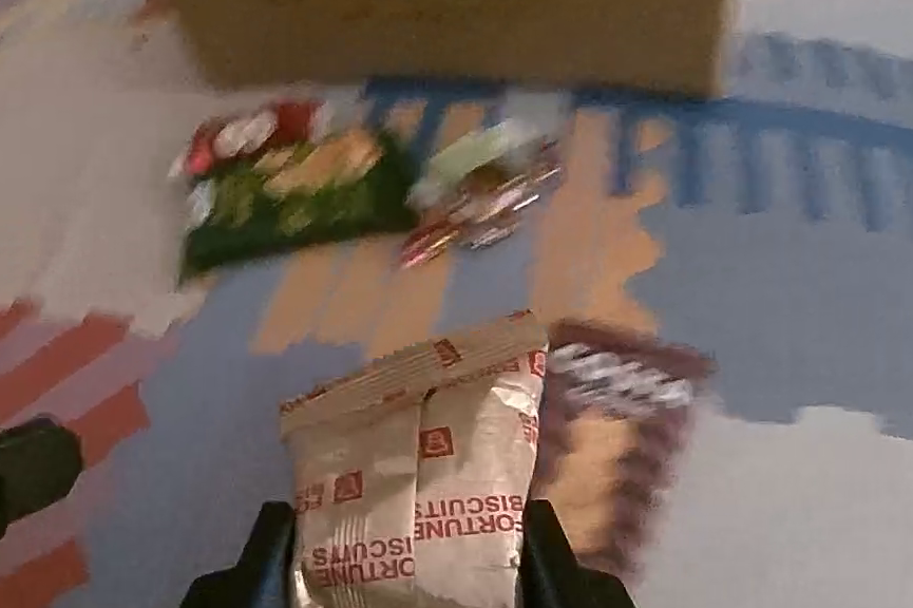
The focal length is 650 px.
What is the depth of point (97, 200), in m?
0.271
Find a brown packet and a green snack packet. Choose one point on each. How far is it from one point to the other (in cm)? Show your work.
Brown packet: pixel (416, 452), depth ≈ 11.1 cm
Green snack packet: pixel (345, 185), depth ≈ 22.2 cm
Offset across the image ≈ 7.7 cm
Depth offset = 22.2 − 11.1 = 11.1 cm
Straight-line distance = √(offset across the image² + depth offset²) = √(7.7² + 11.1²) = 13.5 cm
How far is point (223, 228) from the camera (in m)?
0.222
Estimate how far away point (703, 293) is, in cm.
18.2
